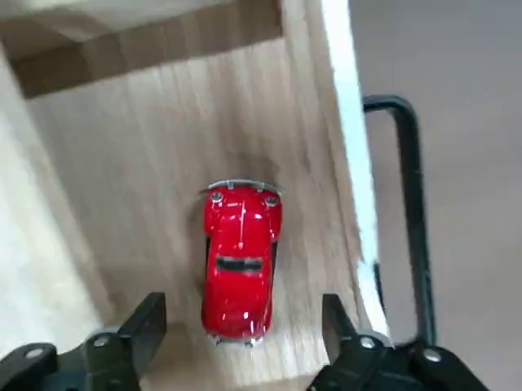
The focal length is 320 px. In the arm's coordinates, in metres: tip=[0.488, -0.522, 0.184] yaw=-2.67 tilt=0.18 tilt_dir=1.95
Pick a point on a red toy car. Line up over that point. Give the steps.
Red toy car: pixel (241, 269)
Where the gripper would land: (246, 295)
Offset right in the image ≈ -0.003 m
Offset up in the image ≈ 0.014 m
Image right, in the arm's axes = (cos(yaw), sin(yaw)) = (cos(-2.67), sin(-2.67)) = (-0.891, -0.454)
Image up, in the arm's axes = (-sin(yaw), cos(yaw)) = (0.454, -0.891)
Move = offset right × image right + offset up × image up = -0.003 × (-0.891, -0.454) + 0.014 × (0.454, -0.891) = (0.009, -0.011) m
Goal = tip + move = (0.488, -0.522) + (0.009, -0.011) = (0.497, -0.533) m
Length of the move = √(0.009² + (-0.011)²) = 0.014 m
Lined up to begin with (within 0.02 m)? 0.014 < 0.02, so yes
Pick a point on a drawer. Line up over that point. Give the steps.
Drawer: pixel (154, 186)
Where the gripper would land: (246, 295)
Offset right in the image ≈ -0.059 m
Offset up in the image ≈ 0.046 m
Image right, in the arm's axes = (cos(yaw), sin(yaw)) = (cos(-2.67), sin(-2.67)) = (-0.891, -0.454)
Image up, in the arm's axes = (-sin(yaw), cos(yaw)) = (0.454, -0.891)
Move = offset right × image right + offset up × image up = -0.059 × (-0.891, -0.454) + 0.046 × (0.454, -0.891) = (0.073, -0.014) m
Goal = tip + move = (0.488, -0.522) + (0.073, -0.014) = (0.561, -0.536) m
Length of the move = √(0.073² + (-0.014)²) = 0.074 m
Lined up to begin with (within 0.02 m)? 0.074 ≥ 0.02, so no
